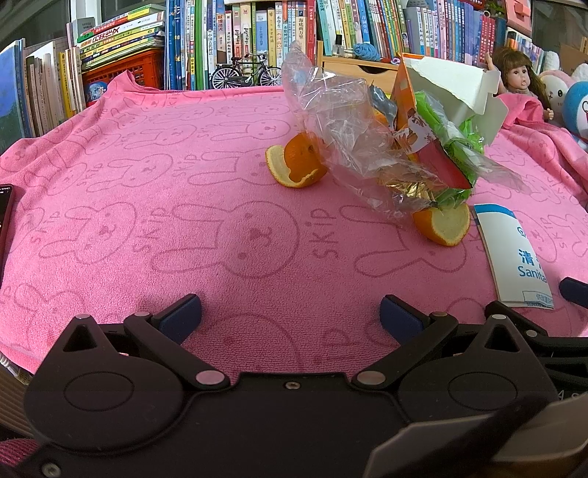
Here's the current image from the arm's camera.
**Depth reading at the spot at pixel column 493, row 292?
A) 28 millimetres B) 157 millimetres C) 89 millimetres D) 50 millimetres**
B) 157 millimetres

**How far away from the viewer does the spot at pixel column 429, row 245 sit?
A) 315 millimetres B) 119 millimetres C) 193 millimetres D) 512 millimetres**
C) 193 millimetres

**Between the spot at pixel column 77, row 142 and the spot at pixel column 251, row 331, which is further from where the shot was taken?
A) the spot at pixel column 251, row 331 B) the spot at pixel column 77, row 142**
B) the spot at pixel column 77, row 142

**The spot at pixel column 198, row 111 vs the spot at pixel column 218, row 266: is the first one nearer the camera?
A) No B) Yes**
A) No

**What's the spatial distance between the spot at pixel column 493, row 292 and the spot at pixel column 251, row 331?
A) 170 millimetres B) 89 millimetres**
A) 170 millimetres

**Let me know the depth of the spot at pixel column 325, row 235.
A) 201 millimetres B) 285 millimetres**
A) 201 millimetres

